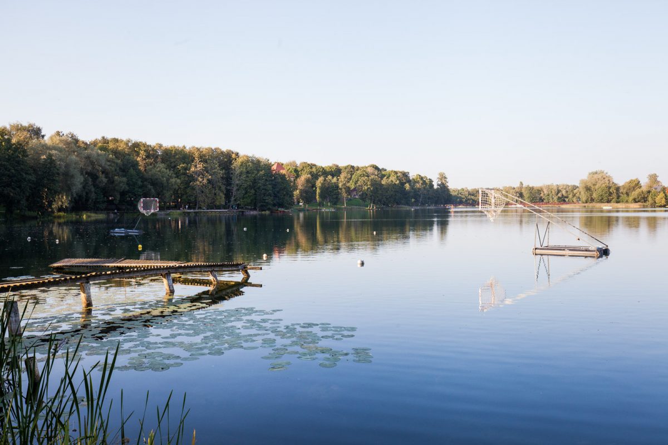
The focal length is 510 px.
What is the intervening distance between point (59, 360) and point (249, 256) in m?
28.5

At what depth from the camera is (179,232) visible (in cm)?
7075

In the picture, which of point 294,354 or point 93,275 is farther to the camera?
point 93,275

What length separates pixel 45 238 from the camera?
184 feet

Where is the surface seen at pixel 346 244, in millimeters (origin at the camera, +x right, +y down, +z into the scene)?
(1373, 2411, 56250)

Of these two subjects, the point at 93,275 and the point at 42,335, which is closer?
the point at 42,335

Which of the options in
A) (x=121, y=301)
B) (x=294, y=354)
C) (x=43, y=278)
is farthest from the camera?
(x=43, y=278)

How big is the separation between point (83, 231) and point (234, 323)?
188 feet

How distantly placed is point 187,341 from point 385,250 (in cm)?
3406

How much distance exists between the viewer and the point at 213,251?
153 feet

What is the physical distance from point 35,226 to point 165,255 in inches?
1738

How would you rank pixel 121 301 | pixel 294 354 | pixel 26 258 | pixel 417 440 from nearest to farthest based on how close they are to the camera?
pixel 417 440
pixel 294 354
pixel 121 301
pixel 26 258

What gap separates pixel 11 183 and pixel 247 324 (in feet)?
249

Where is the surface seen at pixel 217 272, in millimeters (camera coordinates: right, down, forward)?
(-7671, 3329, 33906)

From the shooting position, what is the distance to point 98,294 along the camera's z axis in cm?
2588

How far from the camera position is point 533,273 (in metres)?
35.2

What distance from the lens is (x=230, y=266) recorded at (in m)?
30.0

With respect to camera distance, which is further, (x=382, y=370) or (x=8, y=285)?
(x=8, y=285)

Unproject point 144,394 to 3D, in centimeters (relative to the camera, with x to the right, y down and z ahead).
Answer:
(-466, 422, 1261)

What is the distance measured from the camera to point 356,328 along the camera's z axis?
19234 mm

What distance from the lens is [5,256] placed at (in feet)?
134

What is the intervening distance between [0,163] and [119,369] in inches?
3099

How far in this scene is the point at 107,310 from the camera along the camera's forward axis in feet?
71.7
